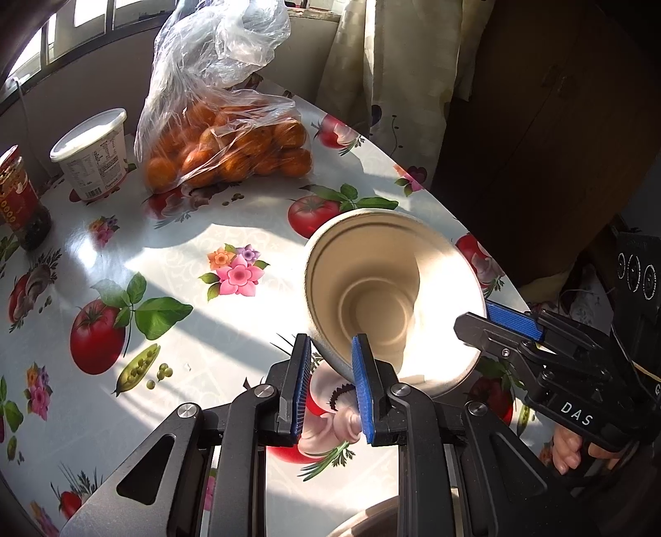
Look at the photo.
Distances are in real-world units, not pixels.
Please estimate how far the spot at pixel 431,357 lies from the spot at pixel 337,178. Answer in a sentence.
The straight-line distance between the spot at pixel 431,357 and the spot at pixel 337,178 is 232 millimetres.

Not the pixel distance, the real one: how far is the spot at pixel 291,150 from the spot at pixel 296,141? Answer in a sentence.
The spot at pixel 296,141 lies at a distance from the spot at pixel 291,150 of about 12 millimetres.

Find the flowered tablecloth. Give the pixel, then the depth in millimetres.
174,256, 198 millimetres

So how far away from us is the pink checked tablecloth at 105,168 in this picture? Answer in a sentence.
This image doesn't seem to have a pink checked tablecloth in it.

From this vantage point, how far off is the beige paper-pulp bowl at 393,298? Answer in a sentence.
The distance between the lens and the beige paper-pulp bowl at 393,298 is 198 millimetres.

